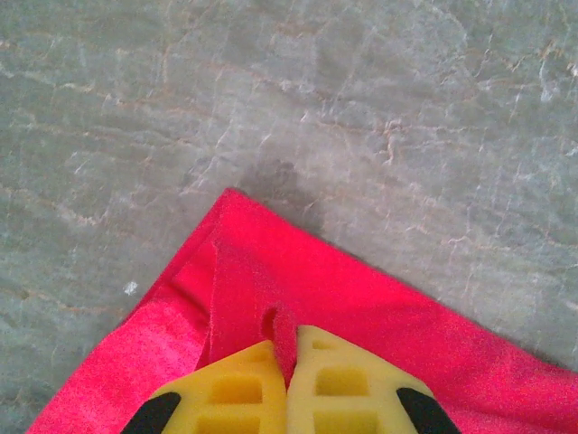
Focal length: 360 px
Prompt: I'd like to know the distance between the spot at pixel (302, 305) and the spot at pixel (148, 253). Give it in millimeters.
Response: approximately 83 millimeters

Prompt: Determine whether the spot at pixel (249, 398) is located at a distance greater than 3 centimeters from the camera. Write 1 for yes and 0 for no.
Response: 1

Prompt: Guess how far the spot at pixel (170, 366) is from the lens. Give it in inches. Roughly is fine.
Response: approximately 7 inches

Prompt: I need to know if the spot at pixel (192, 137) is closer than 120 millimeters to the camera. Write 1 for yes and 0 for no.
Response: 0

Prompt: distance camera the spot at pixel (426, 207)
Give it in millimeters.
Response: approximately 184 millimeters

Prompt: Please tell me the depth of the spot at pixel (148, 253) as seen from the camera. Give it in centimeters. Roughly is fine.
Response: approximately 18 centimeters

